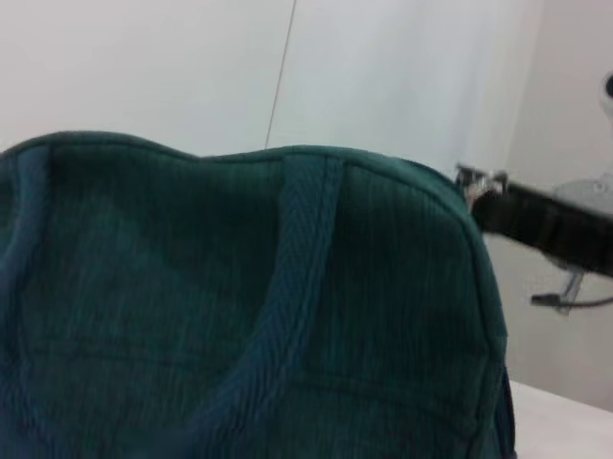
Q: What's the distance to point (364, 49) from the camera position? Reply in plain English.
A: Close to 83cm.
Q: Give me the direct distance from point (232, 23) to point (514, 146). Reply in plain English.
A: Estimated: 115cm.
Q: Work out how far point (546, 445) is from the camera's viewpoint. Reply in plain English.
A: 55cm or so.
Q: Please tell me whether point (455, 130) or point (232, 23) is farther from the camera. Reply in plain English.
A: That would be point (455, 130).
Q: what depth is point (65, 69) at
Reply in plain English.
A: Approximately 46cm.
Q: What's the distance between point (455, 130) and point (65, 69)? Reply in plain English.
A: Looks like 89cm.
